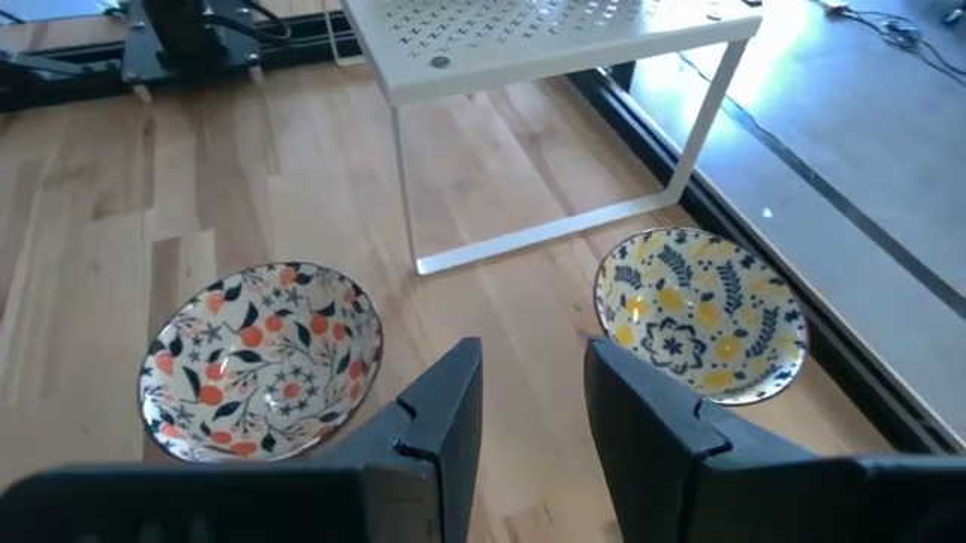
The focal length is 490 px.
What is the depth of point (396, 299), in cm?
34.2
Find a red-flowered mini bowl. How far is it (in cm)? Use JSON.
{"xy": [260, 367], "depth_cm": 29.4}
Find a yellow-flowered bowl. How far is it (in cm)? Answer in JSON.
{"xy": [696, 306], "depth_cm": 32.6}
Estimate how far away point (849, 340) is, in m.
0.314
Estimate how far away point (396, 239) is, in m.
0.378
